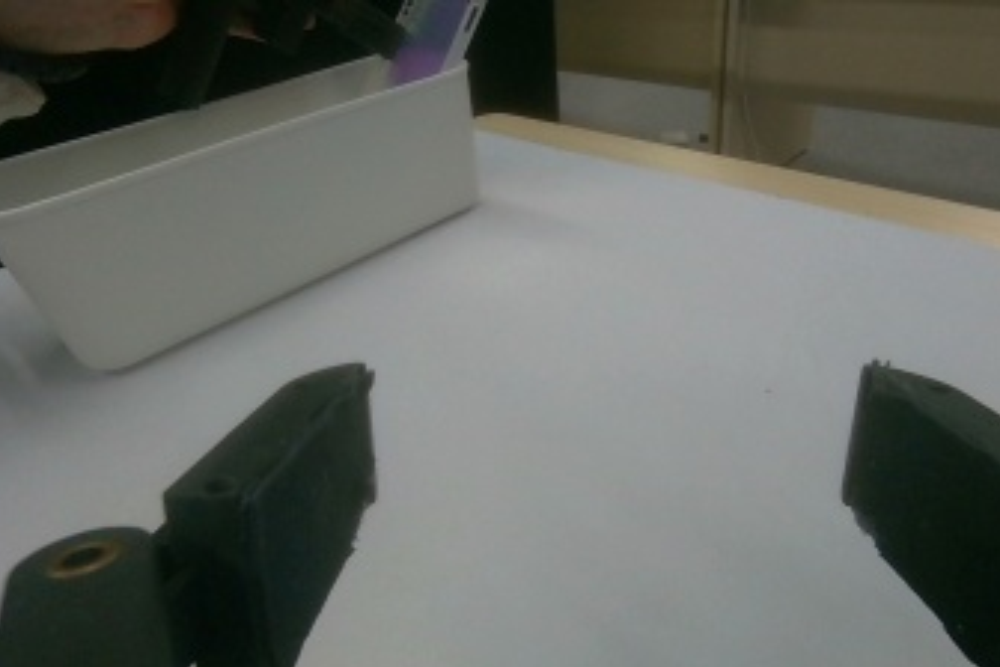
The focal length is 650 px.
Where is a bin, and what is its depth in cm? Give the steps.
Pixel: (248, 209)
Edges: (16, 281), (468, 107)
Apparent size = √((468 − 16)² + (281 − 107)²) = 484 px
True size ≈ 25.8 cm
Depth = focal length × true size ÷ apparent size = 650 × 25.8 ÷ 484 = 34.6 cm
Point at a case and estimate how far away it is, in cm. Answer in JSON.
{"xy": [436, 31], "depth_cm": 38.7}
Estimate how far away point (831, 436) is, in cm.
25.4
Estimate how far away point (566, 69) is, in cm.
190.2
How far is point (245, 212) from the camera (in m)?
0.34
